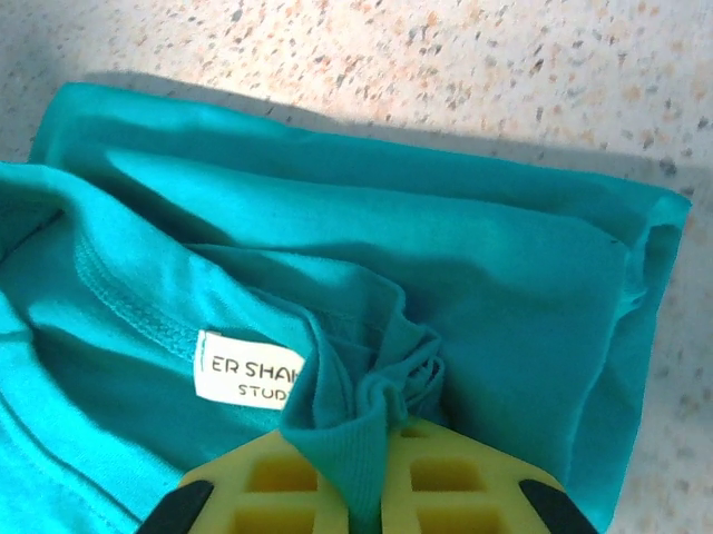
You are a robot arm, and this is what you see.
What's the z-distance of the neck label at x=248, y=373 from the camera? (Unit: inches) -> It's 4.3 in away.
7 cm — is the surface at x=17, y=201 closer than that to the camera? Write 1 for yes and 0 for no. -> 0
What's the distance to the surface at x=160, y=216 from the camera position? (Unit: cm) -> 13.7 cm from the camera.
